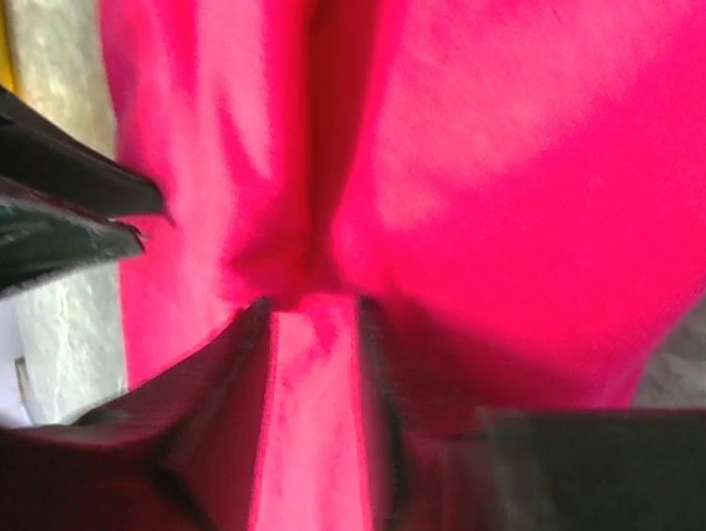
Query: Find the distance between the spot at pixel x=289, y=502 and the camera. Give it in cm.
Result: 21
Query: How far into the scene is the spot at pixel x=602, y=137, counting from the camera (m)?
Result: 0.09
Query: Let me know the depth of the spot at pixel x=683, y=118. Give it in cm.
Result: 8
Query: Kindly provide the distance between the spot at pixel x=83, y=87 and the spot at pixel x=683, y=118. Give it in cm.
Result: 30
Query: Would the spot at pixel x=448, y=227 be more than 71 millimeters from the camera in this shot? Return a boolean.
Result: True
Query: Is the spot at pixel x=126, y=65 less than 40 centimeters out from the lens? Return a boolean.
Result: True
